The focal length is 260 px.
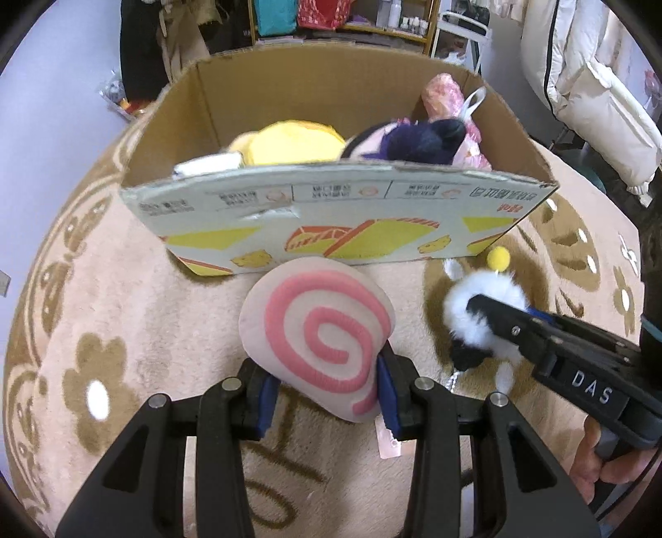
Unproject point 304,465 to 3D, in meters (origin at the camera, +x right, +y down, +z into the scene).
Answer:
(-0.016, 0.132, 0.135)

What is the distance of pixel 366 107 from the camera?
204mm

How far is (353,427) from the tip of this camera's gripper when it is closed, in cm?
7.6

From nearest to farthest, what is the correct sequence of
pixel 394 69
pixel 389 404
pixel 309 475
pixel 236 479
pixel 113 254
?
pixel 236 479, pixel 389 404, pixel 309 475, pixel 394 69, pixel 113 254

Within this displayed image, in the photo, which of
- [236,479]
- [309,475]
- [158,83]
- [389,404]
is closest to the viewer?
[236,479]

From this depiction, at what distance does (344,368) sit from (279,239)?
81 mm

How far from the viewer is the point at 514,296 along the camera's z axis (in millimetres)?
133

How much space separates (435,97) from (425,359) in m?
0.208

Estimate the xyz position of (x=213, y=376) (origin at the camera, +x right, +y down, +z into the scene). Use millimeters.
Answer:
(-80, 75, 156)

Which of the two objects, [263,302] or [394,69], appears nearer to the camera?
[263,302]

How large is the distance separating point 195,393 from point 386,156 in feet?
0.625

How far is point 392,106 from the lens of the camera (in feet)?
0.663

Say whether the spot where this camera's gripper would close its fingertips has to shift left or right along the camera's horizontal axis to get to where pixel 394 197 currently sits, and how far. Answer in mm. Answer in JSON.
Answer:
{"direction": "right", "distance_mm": 31}

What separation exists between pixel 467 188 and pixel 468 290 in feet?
0.225

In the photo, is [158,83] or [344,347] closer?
[344,347]

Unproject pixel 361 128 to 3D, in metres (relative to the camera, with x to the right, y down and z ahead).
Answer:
(0.035, -0.143, 0.229)

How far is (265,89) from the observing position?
174 millimetres

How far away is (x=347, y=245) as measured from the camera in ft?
0.518

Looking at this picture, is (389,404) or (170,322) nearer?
(389,404)

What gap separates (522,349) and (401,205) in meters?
0.097

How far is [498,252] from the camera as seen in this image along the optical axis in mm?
189

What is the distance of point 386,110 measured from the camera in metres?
0.208

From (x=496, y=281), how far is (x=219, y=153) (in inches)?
10.46

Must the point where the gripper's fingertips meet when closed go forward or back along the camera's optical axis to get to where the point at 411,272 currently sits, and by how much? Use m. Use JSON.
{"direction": "forward", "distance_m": 0.066}

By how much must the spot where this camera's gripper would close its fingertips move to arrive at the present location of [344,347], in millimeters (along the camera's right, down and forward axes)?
(7, -6, -37)

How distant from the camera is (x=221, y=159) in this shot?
0.139 m

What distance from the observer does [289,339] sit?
0.088 metres
